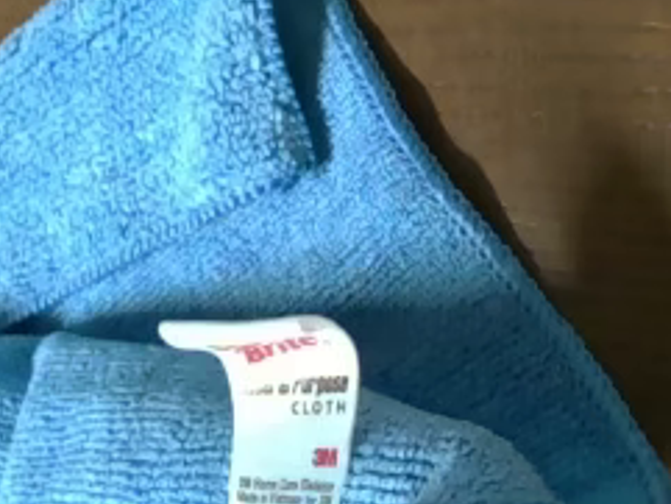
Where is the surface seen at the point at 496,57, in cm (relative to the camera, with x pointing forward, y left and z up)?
(16.6, -3.0, 3.6)

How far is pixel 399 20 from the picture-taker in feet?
0.585

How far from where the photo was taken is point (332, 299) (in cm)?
17.7

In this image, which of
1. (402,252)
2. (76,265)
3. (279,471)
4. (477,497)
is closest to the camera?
(477,497)

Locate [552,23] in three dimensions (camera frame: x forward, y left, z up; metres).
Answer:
(0.160, -0.039, 0.041)

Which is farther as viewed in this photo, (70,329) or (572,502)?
(70,329)

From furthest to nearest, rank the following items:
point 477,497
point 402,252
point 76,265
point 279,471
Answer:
point 76,265
point 402,252
point 279,471
point 477,497

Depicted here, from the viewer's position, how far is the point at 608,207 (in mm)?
153

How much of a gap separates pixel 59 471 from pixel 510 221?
9.8 centimetres

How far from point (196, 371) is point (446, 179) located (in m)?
0.059

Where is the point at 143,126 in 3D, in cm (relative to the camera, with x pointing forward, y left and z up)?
(19.5, 4.0, 2.6)

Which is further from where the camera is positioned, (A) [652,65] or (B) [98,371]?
(B) [98,371]

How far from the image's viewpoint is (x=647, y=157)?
0.149m

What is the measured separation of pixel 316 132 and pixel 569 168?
5.0cm

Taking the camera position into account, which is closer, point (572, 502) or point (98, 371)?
point (572, 502)

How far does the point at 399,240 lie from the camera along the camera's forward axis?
0.168m

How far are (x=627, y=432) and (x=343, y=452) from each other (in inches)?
1.85

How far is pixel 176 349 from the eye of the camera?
184mm

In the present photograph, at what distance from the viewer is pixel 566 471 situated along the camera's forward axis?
5.86 inches

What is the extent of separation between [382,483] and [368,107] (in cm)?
7.4

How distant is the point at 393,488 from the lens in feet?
0.425

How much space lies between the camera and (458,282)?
16.2cm
